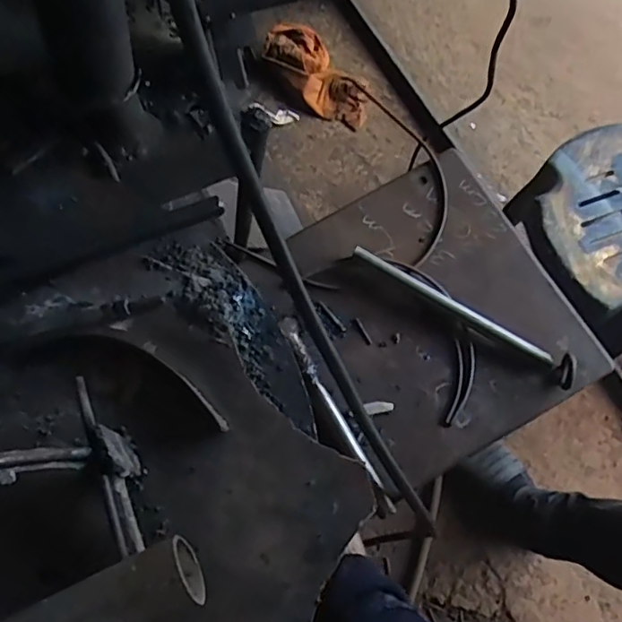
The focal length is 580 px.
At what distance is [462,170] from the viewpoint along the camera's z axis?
708mm

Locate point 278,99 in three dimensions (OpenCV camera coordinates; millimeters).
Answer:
(-75, -488, 1346)

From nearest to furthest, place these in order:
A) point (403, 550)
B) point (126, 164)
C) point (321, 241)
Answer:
point (126, 164) → point (321, 241) → point (403, 550)

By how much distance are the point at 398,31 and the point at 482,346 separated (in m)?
1.092

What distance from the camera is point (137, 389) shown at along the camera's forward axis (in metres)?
0.328

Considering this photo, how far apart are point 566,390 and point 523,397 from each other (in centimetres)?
4.4

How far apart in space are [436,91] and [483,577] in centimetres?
106.6

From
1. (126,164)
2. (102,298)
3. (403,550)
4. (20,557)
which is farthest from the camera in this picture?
(403,550)

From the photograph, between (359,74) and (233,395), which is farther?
(359,74)

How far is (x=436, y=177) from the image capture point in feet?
2.314

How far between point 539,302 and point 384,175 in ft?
2.374

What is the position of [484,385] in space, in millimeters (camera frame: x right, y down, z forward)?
(191, 82, 642)

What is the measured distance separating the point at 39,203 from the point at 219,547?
26.0 cm

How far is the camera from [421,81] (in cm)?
141.2

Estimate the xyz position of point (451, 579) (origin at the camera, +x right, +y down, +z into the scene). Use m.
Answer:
(0.256, 0.489, 1.065)

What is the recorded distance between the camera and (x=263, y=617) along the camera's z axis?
28.7cm

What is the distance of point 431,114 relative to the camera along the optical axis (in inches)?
53.65

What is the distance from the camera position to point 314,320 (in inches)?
18.32

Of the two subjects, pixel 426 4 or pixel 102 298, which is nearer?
pixel 102 298

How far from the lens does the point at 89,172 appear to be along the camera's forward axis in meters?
0.412

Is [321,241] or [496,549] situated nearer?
[321,241]

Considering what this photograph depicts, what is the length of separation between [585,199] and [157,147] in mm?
637

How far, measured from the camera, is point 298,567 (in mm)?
294
